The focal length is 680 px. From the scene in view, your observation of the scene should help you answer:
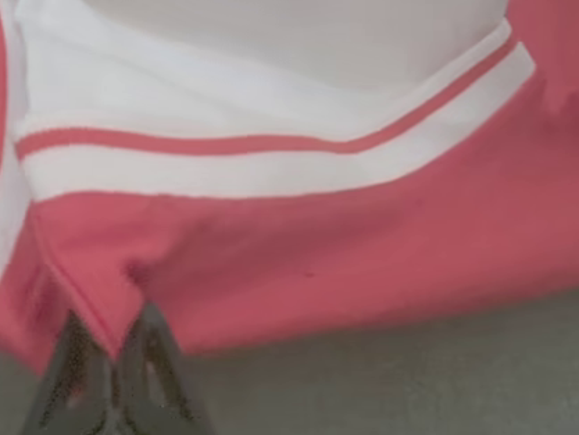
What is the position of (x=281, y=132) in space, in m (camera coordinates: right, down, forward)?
(-0.002, -0.019, 0.162)

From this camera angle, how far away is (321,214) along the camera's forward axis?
148mm

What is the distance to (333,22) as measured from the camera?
0.595 ft

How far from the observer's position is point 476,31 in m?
0.199

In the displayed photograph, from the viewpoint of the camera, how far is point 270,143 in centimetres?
15.2

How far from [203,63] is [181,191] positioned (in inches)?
2.32

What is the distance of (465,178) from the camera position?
7.92 inches

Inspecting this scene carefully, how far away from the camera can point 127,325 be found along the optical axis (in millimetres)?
93

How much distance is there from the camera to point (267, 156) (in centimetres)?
14.7

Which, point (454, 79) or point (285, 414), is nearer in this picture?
point (285, 414)

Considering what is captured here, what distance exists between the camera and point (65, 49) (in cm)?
14.7

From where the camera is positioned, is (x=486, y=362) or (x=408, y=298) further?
(x=486, y=362)

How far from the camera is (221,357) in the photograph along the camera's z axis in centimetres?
15.6

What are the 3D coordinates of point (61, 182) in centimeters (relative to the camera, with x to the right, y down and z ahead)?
(-3.7, -0.6, 10.7)

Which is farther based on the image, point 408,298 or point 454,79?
point 454,79

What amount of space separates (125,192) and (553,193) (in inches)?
6.02

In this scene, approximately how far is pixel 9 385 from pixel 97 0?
9.3cm

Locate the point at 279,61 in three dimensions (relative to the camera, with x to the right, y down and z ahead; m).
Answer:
(-0.003, -0.039, 0.181)

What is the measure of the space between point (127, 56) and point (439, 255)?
90 millimetres

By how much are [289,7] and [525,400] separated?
13.1 centimetres

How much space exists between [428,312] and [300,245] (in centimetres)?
4.6
